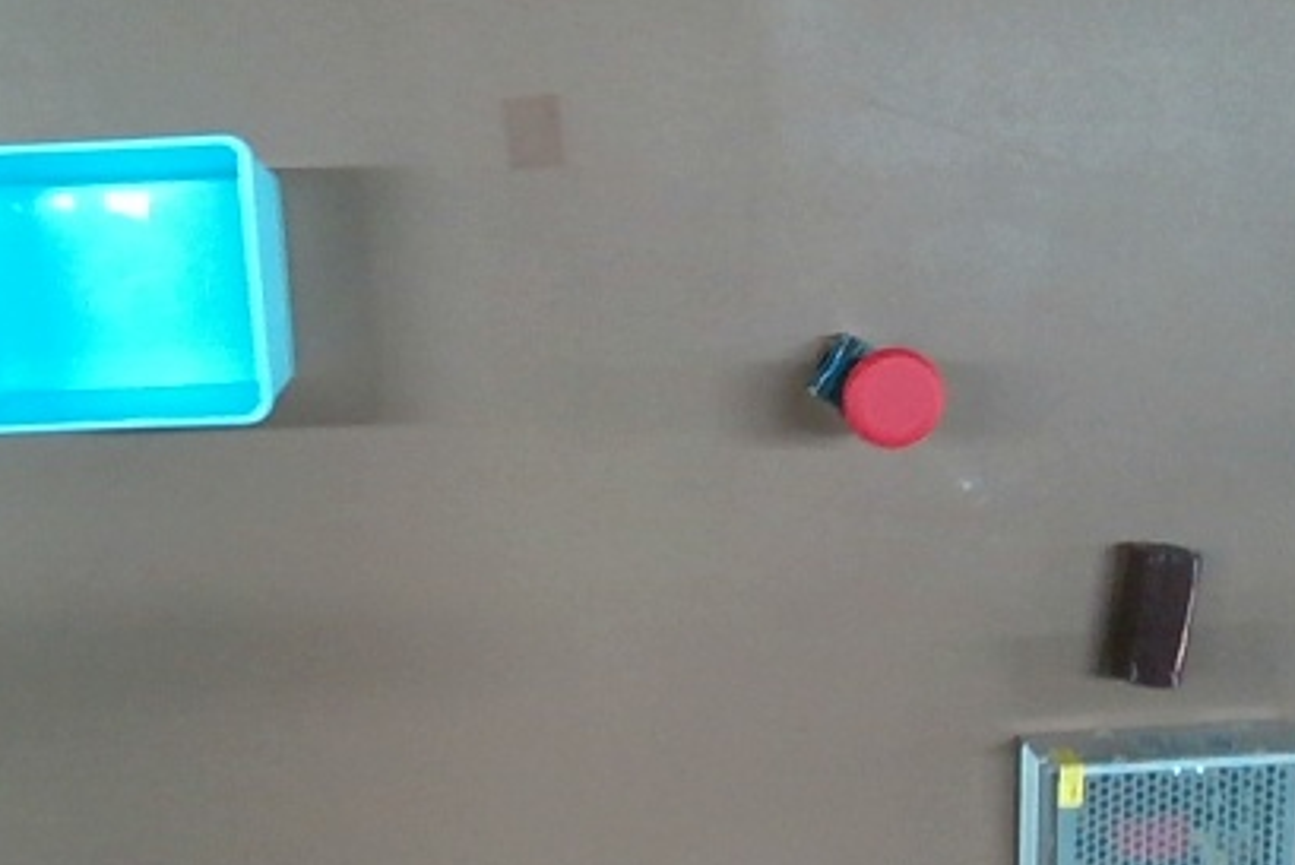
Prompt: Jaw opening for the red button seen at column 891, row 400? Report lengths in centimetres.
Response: around 3.8 centimetres

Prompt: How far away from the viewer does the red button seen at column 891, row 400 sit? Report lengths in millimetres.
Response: around 469 millimetres

